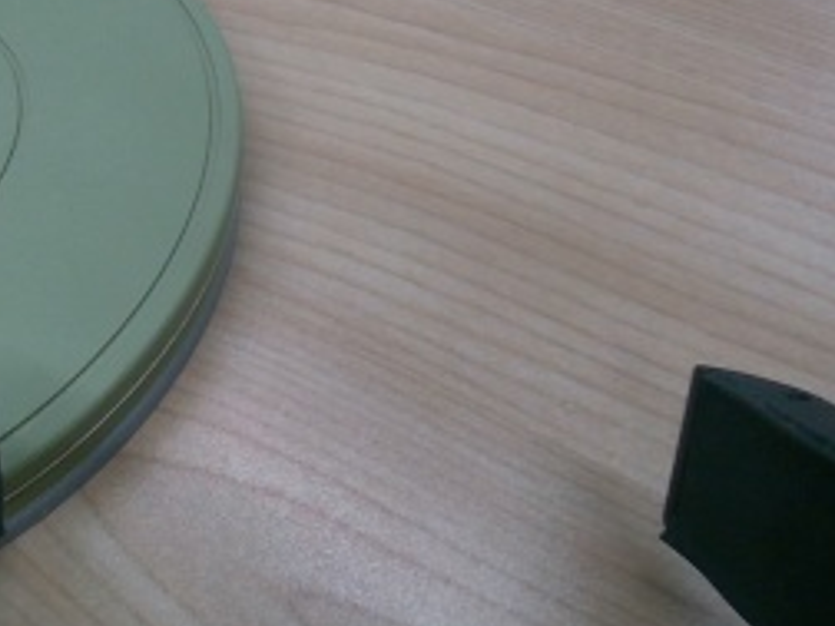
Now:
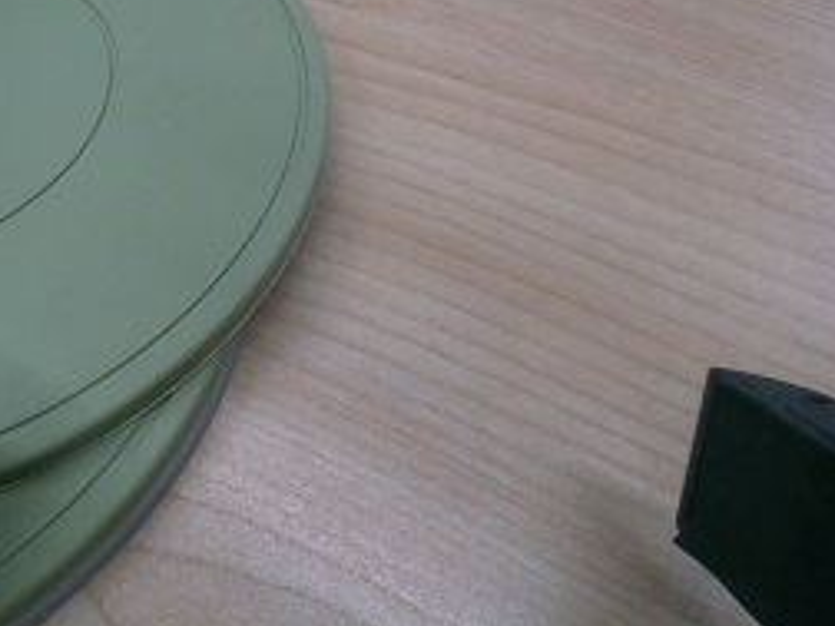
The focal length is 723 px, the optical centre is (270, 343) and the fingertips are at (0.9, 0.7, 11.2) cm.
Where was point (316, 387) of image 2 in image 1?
[295, 313]
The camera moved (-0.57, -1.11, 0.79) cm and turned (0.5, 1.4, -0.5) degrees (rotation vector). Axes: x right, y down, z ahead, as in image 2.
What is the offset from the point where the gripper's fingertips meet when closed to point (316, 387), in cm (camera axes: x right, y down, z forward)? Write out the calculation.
Same point in image 1: (295, 313)
Lens distortion: small
Corrected for the turn = (295, 313) rotated by (-0.5, -1.4, 0.5) degrees = (278, 319)
Parallax in y = 319 - 387 = -68 px
Pixels from centre = 319 - 343 = -24 px
Depth = (focal length * move down - pixels from centre * move ahead) / parallax = (723 * (-1.11) - (-24) * 0.79) / (-68) = (-802.53 - (-18.96)) / (-68) = -783.57 / (-68) = 11.5 cm
Right of the camera = (x - centre x) * depth / focal length = (316 - 270) * 11.5 / 723 = 0.7 cm
Down from the camera = (y - centre y) * depth / focal length = (387 - 343) * 11.5 / 723 = 0.7 cm
From the fingertips = (right, down, depth) - fingertips = (0.7, 0.7, 11.5) - (0.9, 0.7, 11.2) = (-0.2, 0.0, 0.3) cm
Between the fingers? yes
